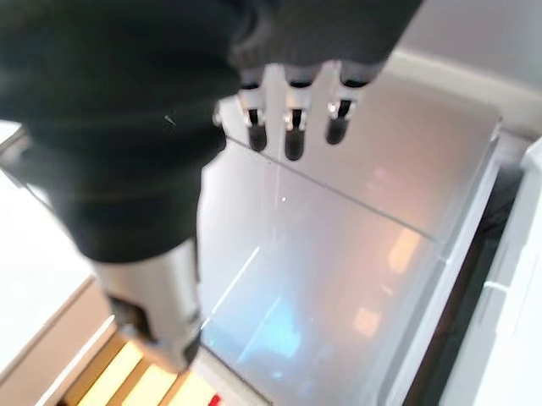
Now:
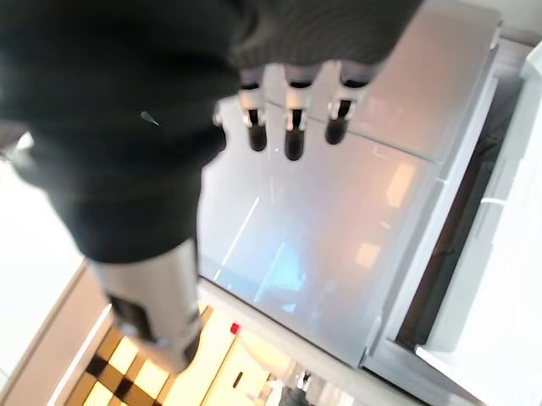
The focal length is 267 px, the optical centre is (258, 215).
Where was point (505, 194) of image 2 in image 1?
[507, 281]
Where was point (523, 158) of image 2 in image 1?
[525, 246]
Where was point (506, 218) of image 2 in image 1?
[509, 306]
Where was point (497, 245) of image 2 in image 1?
[500, 334]
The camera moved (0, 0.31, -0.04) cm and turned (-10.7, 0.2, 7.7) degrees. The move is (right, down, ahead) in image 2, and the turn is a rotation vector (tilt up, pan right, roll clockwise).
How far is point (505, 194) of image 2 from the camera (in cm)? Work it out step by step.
In image 1: (507, 281)
Lens distortion: small
Without the rotation = (507, 281) rotated by (10.7, -0.2, -7.7) degrees = (504, 197)
Disparity in y = 197 - 194 = 3 px, too small to triangulate
Depth ~ 42.8 cm
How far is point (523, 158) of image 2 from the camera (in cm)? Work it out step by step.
In image 1: (525, 246)
Lens distortion: small
Without the rotation = (525, 246) rotated by (10.7, -0.2, -7.7) degrees = (524, 160)
Disparity in y = 160 - 158 = 2 px, too small to triangulate
Depth ~ 43.0 cm
